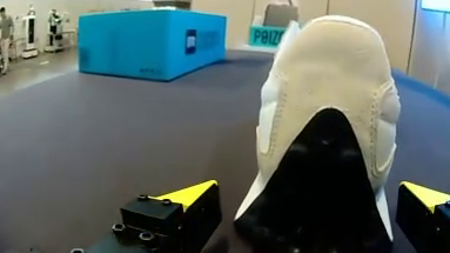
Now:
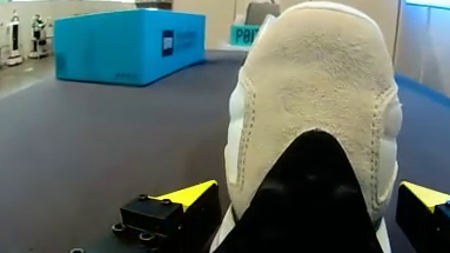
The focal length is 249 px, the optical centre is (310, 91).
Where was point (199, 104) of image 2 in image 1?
[222, 99]
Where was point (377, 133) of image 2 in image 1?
[376, 114]
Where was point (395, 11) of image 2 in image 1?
[411, 16]
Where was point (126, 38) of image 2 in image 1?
[152, 35]
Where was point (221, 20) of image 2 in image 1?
[240, 21]
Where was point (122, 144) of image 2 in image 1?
[151, 131]
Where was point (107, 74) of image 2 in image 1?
[132, 69]
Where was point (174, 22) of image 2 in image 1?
[197, 22]
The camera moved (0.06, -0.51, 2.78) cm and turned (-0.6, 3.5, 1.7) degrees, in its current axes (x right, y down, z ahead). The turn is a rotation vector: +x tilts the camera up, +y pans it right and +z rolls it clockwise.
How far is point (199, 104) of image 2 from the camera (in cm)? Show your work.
Match in image 1: (222, 99)
Lens distortion: too large to triangulate
Depth ≈ 33.4 cm
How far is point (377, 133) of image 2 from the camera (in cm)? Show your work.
Match in image 1: (376, 114)
Lens distortion: small
Corrected for the turn = (376, 114) rotated by (0.6, -3.5, -1.7) degrees = (361, 109)
Disparity in y = 109 - 133 = -24 px
Pixels from centre = 109 - 91 = 18 px
Depth = (focal length × move down - pixels from centre × move ahead) / disparity = (249 × (-0.51) - 18 × 2.78) / (-24) = (-126.99 - 50.04) / (-24) = -177.03 / (-24) = 7.4 cm
